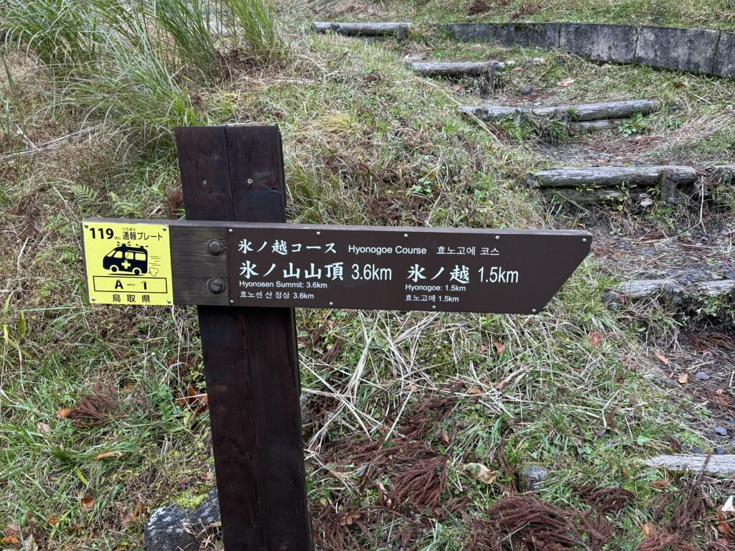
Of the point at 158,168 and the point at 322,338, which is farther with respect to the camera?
the point at 158,168

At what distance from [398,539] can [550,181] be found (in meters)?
2.89

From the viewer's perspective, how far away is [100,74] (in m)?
3.81

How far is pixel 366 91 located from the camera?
14.6 ft

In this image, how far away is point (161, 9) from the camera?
3.95 meters

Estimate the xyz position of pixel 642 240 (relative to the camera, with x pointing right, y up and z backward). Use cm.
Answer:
(202, 26, -411)

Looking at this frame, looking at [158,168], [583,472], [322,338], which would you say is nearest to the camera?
[583,472]

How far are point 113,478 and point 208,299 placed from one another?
1.45m

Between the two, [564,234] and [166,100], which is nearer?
[564,234]

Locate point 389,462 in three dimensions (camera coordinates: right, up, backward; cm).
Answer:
(10, -84, -253)

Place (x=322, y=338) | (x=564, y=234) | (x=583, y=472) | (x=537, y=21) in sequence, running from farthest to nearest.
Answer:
(x=537, y=21), (x=322, y=338), (x=583, y=472), (x=564, y=234)

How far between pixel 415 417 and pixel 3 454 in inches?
75.2

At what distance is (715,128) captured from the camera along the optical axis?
4.68 meters

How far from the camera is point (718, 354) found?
130 inches

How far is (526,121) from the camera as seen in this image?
16.5ft

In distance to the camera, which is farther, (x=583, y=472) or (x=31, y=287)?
(x=31, y=287)

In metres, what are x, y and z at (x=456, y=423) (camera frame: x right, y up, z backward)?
(0.42, -0.70, -2.64)

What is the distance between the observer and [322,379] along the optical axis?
109 inches

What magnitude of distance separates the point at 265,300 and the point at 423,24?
6852mm

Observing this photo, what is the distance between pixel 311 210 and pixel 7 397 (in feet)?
6.00

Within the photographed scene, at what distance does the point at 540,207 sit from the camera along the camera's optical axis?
409 cm

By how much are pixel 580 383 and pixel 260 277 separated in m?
1.98

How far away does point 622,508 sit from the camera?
226 centimetres
